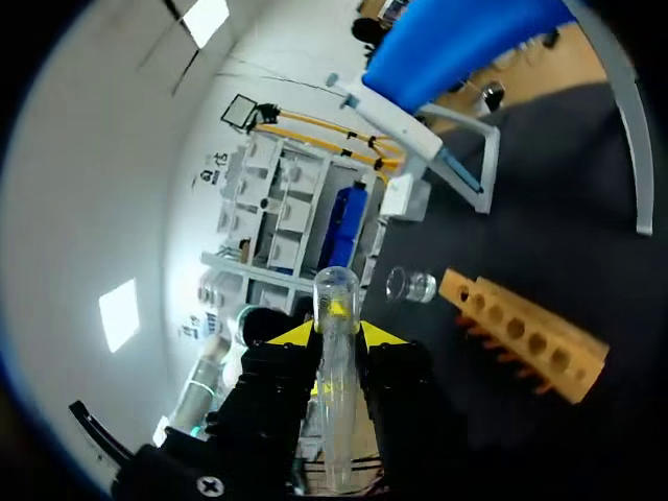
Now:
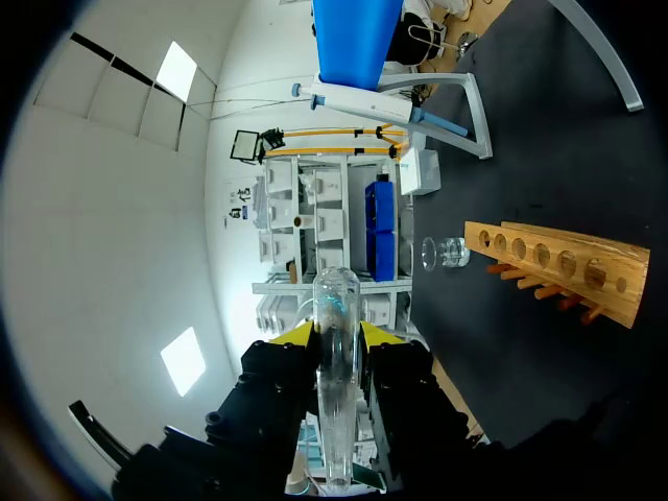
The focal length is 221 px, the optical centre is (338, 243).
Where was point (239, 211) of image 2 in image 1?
[210, 174]
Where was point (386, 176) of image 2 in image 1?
[363, 185]
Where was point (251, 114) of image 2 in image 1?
[257, 82]
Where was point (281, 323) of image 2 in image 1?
[221, 299]
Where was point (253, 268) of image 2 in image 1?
[206, 237]
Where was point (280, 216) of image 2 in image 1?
[248, 192]
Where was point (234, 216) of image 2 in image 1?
[204, 178]
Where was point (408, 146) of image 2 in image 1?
[401, 168]
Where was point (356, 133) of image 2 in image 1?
[349, 134]
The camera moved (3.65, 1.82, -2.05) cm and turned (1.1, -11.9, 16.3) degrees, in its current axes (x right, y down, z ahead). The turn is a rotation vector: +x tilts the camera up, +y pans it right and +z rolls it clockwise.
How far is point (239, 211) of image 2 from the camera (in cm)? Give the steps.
Match in image 1: (210, 174)
Lens distortion: too large to triangulate
Depth ~ 233.7 cm
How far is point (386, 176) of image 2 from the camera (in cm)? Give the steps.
Match in image 1: (363, 185)
Lens distortion: small
Without the rotation = (363, 185) rotated by (-1.1, 11.9, -16.3) degrees = (393, 176)
Shift in x = 393 - 386 = 7 px, too small to triangulate
Depth ~ 186.4 cm
